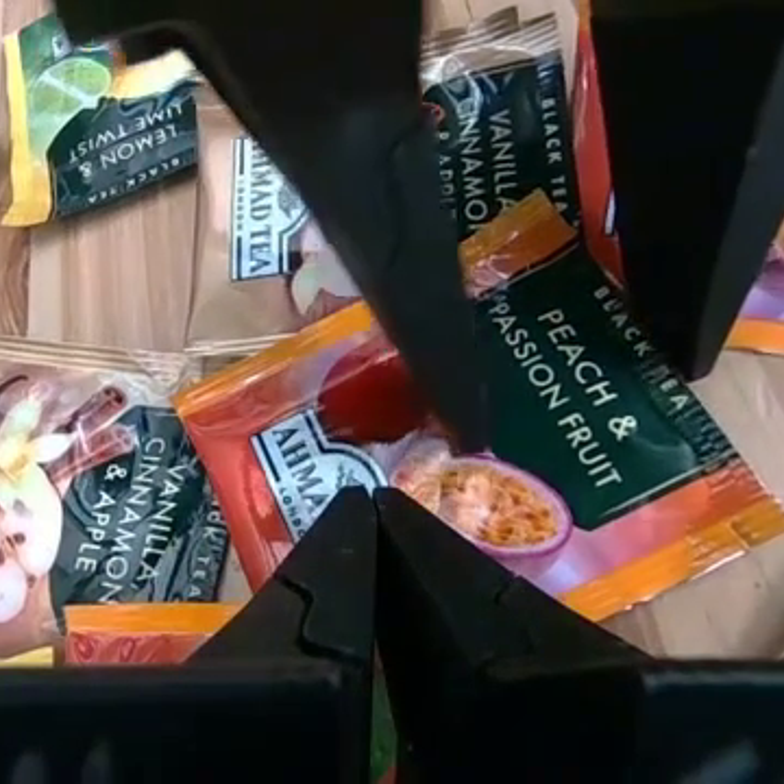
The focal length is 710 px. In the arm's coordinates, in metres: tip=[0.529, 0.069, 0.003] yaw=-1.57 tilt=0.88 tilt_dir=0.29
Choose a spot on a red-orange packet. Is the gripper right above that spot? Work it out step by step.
Red-orange packet: pixel (323, 445)
Going straight down, the gripper lands at: (388, 520)
Offset right in the picture ≈ -0.010 m
Offset up in the picture ≈ 0.014 m
Picture right, in the arm's axes = (cos(yaw), sin(yaw)) = (cos(-1.57), sin(-1.57)) = (0.001, -1.000)
Picture up, in the arm's axes = (-sin(yaw), cos(yaw)) = (1.000, 0.001)
Move = offset right × picture right + offset up × picture up = -0.010 × (0.001, -1.000) + 0.014 × (1.000, 0.001) = (0.014, 0.010) m
New position = tip + move = (0.529, 0.069) + (0.014, 0.010) = (0.543, 0.079) m
Distance to move = √(0.014² + 0.010²) = 0.017 m
Lined up (within 0.02 m)? 0.017 < 0.02, so yes
